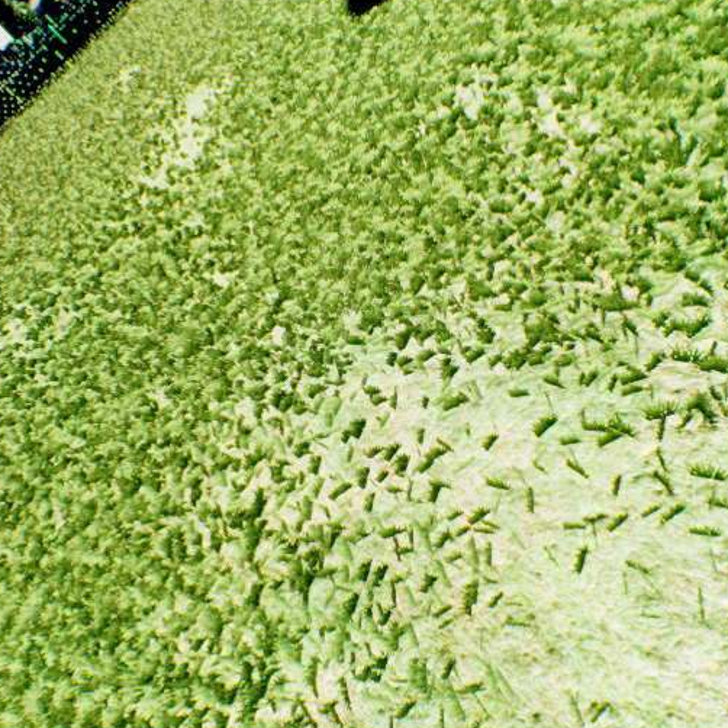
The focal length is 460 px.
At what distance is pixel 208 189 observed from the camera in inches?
199

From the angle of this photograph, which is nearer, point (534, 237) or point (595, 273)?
point (595, 273)

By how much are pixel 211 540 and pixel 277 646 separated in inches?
27.3

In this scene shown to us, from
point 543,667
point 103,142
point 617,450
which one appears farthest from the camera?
point 103,142

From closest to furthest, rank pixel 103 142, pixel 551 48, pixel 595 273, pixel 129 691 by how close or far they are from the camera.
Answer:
pixel 595 273
pixel 129 691
pixel 551 48
pixel 103 142

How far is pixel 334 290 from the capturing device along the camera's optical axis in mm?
3048

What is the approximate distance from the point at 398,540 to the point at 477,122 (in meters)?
2.77

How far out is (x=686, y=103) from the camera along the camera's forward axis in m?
2.29

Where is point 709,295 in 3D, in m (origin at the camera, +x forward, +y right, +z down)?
(1.88, 1.43, -0.29)

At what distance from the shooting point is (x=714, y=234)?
6.43ft

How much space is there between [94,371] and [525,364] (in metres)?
3.85

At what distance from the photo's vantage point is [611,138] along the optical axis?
8.35ft

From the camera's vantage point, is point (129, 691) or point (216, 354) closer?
point (129, 691)

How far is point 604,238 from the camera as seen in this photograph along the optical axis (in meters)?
2.18

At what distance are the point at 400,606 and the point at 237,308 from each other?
8.26ft

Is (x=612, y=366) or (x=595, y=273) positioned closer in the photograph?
(x=612, y=366)

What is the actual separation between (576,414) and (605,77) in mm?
2127

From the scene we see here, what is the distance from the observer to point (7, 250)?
27.2ft

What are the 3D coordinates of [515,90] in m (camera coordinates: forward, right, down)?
(3.16, 1.06, -1.91)

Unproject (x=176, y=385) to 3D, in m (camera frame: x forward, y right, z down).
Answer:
(3.47, -1.39, 0.15)

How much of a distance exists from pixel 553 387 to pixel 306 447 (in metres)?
1.33

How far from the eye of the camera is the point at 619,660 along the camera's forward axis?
4.95ft

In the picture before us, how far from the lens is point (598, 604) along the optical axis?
63.2 inches
